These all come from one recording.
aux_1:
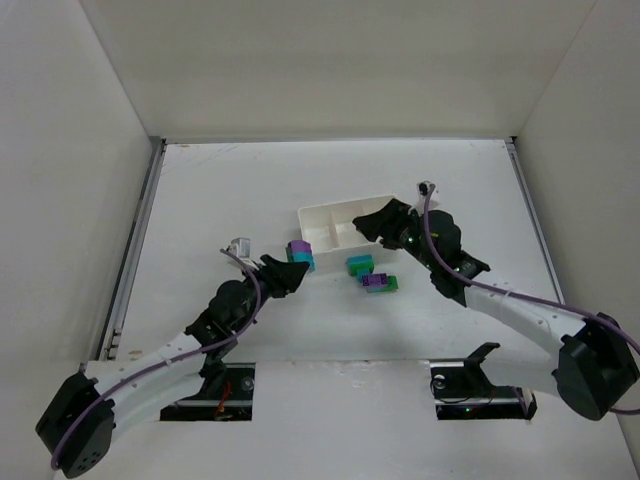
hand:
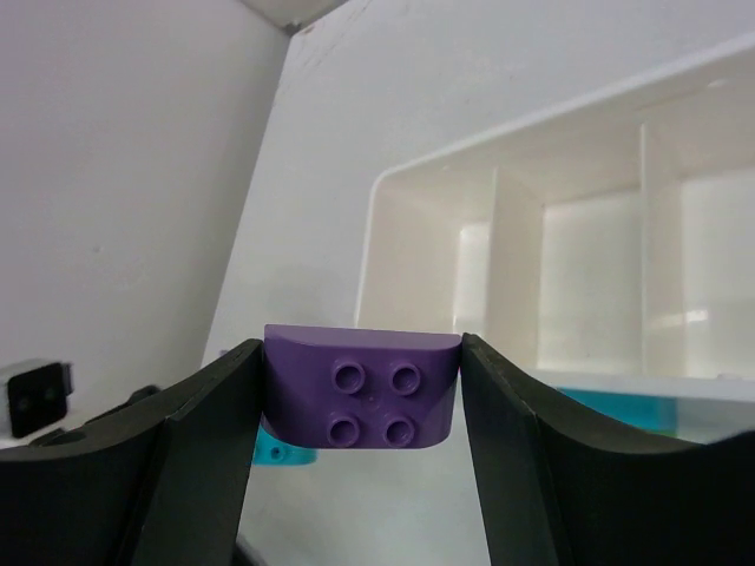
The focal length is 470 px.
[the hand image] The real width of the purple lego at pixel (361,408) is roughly 3.4 centimetres.
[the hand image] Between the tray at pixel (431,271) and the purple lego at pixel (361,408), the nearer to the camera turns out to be the purple lego.
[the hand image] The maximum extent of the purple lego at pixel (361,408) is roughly 5.4 centimetres.
